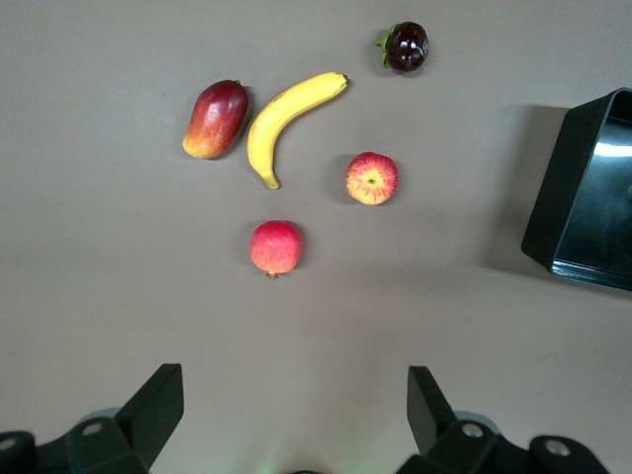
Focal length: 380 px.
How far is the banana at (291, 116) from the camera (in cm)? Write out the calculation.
True size ≈ 16.3 cm
Edge pixels: (255, 171), (320, 74)
Size in the image = √((320 - 255)² + (171 - 74)²) = 117 px
Distance = focal length × true size / size in the image = 380 × 16.3 / 117 = 52.9 cm
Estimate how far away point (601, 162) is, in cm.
56.5
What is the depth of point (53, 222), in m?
0.616
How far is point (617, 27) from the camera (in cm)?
52.8
